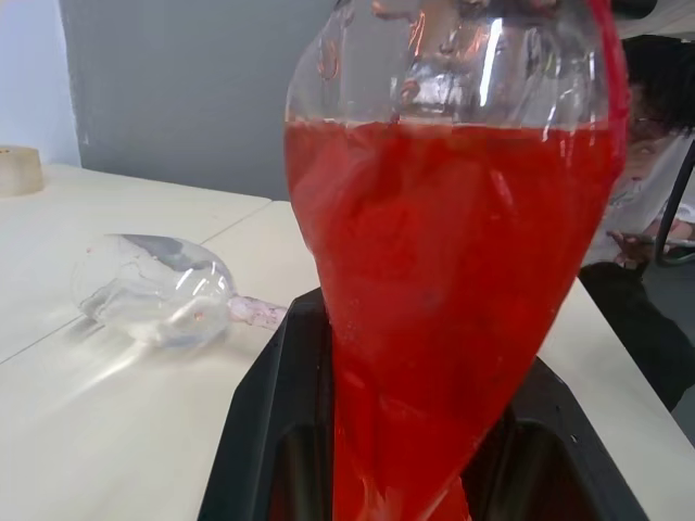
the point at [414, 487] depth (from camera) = 6.6 centimeters
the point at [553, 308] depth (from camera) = 6.4 centimeters
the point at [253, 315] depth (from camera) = 25.2 centimeters
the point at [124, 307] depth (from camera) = 26.2 centimeters
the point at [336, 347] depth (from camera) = 6.6 centimeters
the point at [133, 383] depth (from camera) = 24.2 centimeters
